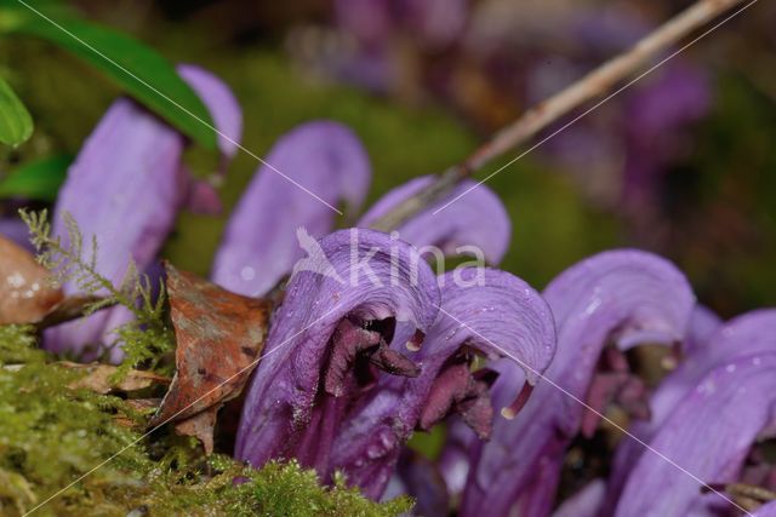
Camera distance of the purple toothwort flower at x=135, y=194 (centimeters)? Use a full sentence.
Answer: The purple toothwort flower at x=135, y=194 has a depth from the camera of 22.0 centimeters.
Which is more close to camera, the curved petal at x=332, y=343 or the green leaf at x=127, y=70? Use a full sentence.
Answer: Of the curved petal at x=332, y=343 and the green leaf at x=127, y=70, the lower depth value goes to the curved petal.
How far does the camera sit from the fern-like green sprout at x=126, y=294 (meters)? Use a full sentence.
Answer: The z-distance from the camera to the fern-like green sprout at x=126, y=294 is 0.203 meters.
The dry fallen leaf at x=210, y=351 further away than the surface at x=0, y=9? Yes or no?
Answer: no
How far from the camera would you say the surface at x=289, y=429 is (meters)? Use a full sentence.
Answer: The distance from the camera to the surface at x=289, y=429 is 0.189 meters.
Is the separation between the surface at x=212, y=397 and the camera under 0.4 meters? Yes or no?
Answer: yes
